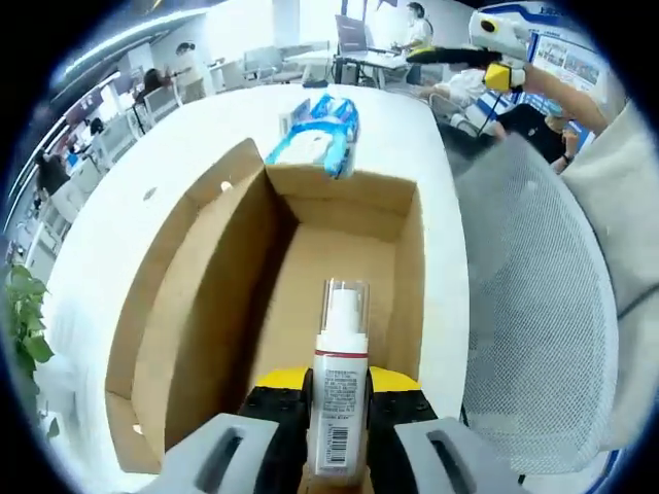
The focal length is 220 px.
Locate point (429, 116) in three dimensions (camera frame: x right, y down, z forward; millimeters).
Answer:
(271, -453, 492)

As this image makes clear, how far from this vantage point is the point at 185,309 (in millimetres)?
126

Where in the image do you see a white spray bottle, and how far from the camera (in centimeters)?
(340, 391), 9.4 centimeters

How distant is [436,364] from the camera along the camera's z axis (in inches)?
7.62

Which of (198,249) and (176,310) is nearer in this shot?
(176,310)

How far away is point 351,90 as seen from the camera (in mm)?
573

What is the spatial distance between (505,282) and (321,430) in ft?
0.888

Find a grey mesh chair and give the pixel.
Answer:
(535,309)

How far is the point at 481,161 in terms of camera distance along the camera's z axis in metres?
0.284

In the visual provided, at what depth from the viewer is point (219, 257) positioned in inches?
5.97

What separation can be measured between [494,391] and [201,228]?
37.2cm

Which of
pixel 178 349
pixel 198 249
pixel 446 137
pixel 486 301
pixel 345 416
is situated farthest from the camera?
pixel 446 137

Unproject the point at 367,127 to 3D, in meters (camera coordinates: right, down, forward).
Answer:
(0.062, -0.316, 0.411)

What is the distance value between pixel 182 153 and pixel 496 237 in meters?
0.675

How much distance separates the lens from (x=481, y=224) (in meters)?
0.278

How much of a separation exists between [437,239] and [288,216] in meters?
0.194

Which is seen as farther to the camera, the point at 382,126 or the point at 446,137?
the point at 446,137

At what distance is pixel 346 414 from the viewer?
8.9 centimetres

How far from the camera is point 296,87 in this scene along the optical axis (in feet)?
1.935

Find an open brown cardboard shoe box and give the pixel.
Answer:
[206,309]
